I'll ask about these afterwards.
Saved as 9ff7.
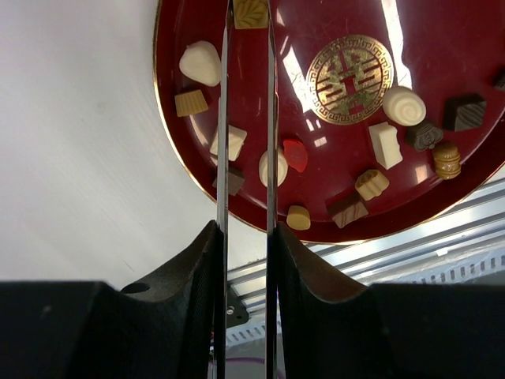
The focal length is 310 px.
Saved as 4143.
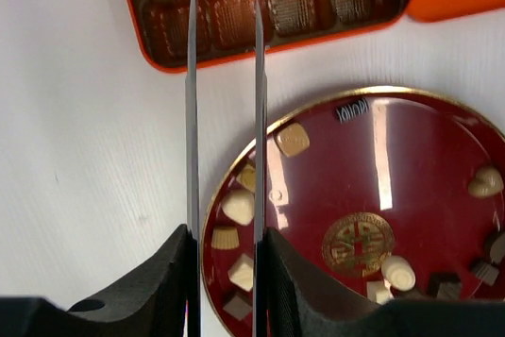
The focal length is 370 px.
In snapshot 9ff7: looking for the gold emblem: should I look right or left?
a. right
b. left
a
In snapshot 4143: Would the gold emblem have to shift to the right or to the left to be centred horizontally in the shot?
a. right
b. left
b
